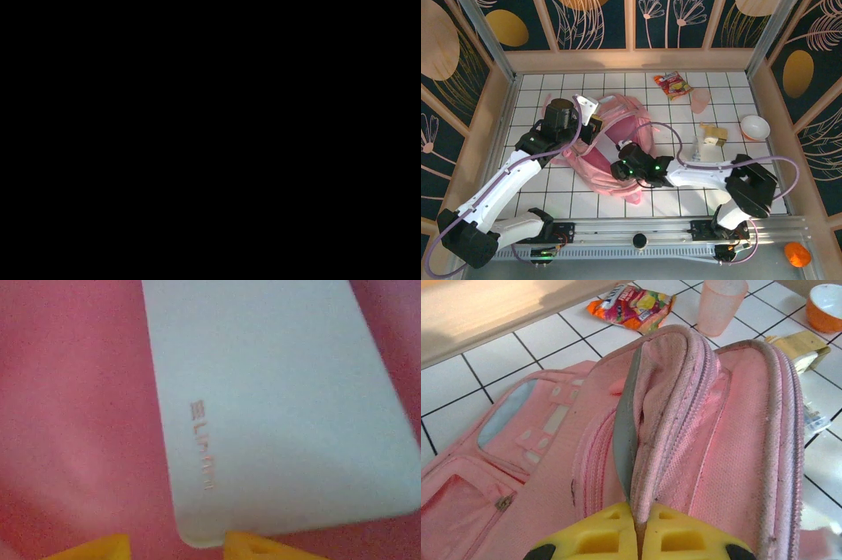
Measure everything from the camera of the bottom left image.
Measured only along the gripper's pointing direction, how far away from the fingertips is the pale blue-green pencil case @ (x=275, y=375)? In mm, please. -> Roughly 29 mm ahead of the tips.
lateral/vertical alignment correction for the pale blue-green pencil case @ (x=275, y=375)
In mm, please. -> Shift it 29 mm right and 39 mm up.
